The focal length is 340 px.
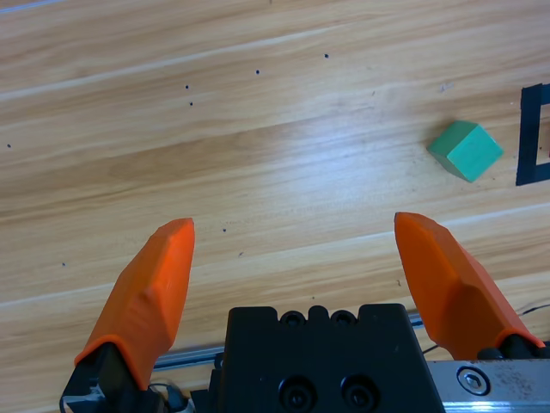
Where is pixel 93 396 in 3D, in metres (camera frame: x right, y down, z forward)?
(-0.040, 0.042, 0.075)

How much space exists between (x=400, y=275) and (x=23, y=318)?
0.460m

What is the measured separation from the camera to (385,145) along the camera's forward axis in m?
0.350

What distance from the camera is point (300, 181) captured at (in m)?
0.360

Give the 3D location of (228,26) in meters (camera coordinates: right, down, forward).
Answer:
(-0.042, -0.168, 0.308)

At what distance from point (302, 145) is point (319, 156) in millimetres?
20

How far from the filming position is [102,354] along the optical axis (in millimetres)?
82

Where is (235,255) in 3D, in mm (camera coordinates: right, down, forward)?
(-44, 54, 387)

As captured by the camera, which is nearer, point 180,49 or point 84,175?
point 180,49

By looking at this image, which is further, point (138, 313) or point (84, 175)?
point (84, 175)

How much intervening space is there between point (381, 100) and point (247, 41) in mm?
140

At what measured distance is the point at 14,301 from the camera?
399 millimetres

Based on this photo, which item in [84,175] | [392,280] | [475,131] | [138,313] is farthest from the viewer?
[392,280]

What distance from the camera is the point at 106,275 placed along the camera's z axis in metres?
0.391

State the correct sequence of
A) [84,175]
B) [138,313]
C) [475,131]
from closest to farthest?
[138,313] < [475,131] < [84,175]

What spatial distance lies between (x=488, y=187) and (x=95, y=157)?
420 millimetres

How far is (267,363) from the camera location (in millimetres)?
62

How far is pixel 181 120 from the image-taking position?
0.335m

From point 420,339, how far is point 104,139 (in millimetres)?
444

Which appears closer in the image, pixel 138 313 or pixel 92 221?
pixel 138 313

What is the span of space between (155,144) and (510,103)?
0.361m

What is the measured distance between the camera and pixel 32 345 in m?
0.421

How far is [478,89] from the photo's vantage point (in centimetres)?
33.3
